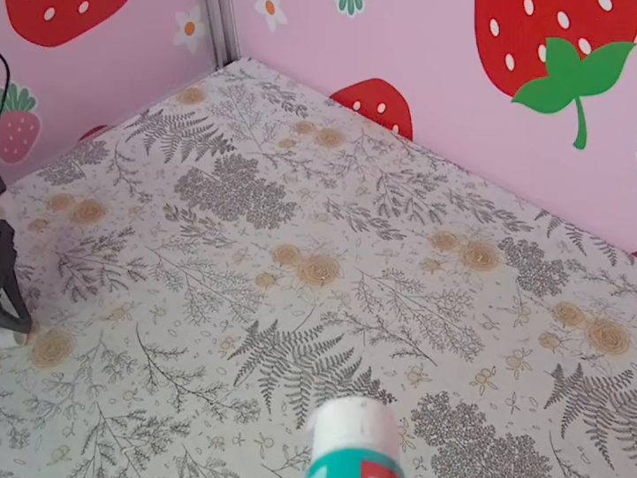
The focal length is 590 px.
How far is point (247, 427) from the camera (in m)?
0.495
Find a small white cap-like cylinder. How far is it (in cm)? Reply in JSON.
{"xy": [352, 421], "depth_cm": 11.0}
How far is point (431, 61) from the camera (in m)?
0.671
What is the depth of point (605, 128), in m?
0.570
